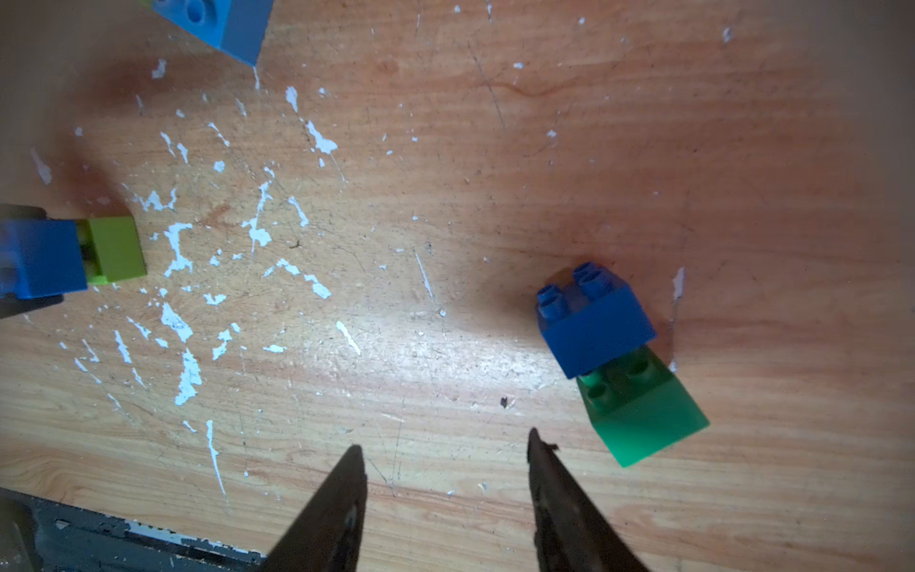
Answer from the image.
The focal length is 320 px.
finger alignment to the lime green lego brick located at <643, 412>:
right 6.7 cm; up 0.1 cm
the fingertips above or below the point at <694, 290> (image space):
below
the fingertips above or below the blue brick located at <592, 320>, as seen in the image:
below
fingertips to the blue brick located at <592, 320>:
right 4.8 cm; up 2.8 cm; forward 2.8 cm
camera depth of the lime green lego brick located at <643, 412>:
11.0 cm
